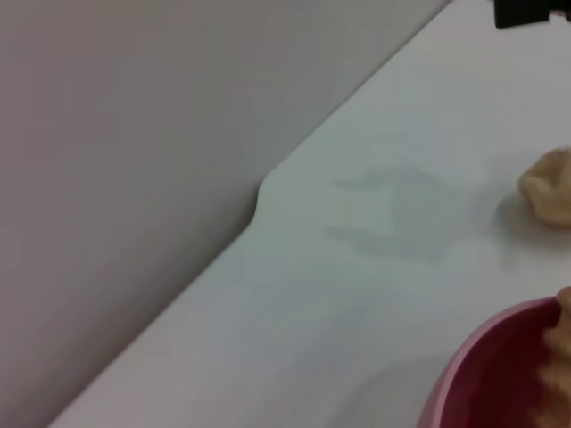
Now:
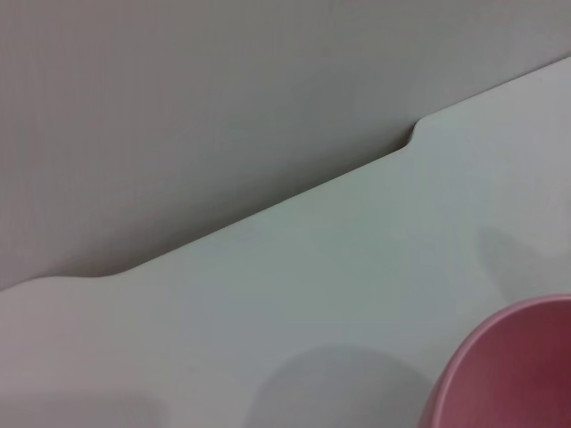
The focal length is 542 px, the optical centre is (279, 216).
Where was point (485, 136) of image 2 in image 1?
[348, 168]
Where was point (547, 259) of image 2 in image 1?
[455, 317]
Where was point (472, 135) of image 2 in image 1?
[331, 173]
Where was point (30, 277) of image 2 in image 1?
out of view
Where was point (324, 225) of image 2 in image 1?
[150, 394]
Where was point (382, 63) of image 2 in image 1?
[145, 161]
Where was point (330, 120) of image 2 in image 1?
[115, 253]
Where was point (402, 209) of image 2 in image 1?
[255, 320]
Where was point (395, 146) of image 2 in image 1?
[250, 219]
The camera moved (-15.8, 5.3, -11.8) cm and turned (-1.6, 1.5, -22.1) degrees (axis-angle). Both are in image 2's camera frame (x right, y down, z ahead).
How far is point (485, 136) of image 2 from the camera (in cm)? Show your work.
In image 1: (348, 168)
Lens distortion: small
Corrected for the turn = (348, 168) rotated by (1.6, -1.5, 22.1) degrees = (350, 180)
Disparity in x = 350 - 485 = -135 px
Pixels from centre = 350 - 279 = 71 px
Depth = (focal length · move right - pixels from centre · move ahead) / disparity = (542 · (-15.8) - 71 · (-11.8)) / (-135) = (-8563.6 - (-837.8)) / (-135) = -7725.8 / (-135) = 57.2 cm
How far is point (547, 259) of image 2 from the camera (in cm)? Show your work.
In image 1: (455, 317)
Lens distortion: small
Corrected for the turn = (455, 317) rotated by (1.6, -1.5, 22.1) degrees = (392, 356)
Disparity in x = 392 - 547 = -155 px
Pixels from centre = 392 - 279 = 113 px
Depth = (focal length · move right - pixels from centre · move ahead) / disparity = (542 · (-15.8) - 113 · (-11.8)) / (-155) = (-8563.6 - (-1333.4)) / (-155) = -7230.2 / (-155) = 46.6 cm
